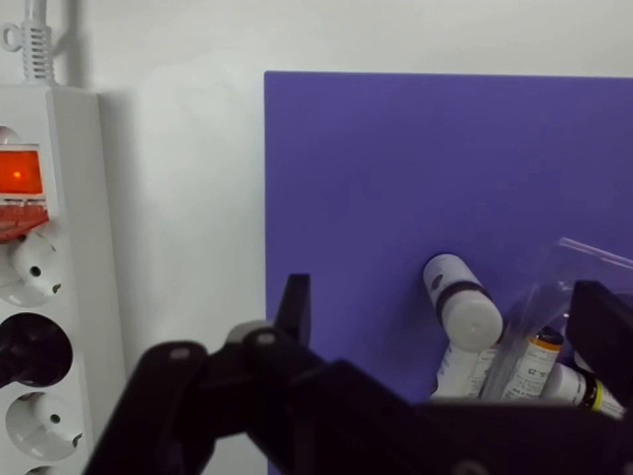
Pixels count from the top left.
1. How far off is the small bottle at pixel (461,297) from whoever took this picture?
Estimated at 19.1 centimetres.
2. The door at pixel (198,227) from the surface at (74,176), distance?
I can't tell, because I don't see any door.
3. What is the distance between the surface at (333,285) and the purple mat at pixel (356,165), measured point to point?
Looks like 6.8 centimetres.
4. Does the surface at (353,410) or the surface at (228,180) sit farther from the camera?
That's the surface at (228,180).
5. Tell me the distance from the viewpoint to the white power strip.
25.0 centimetres or so.
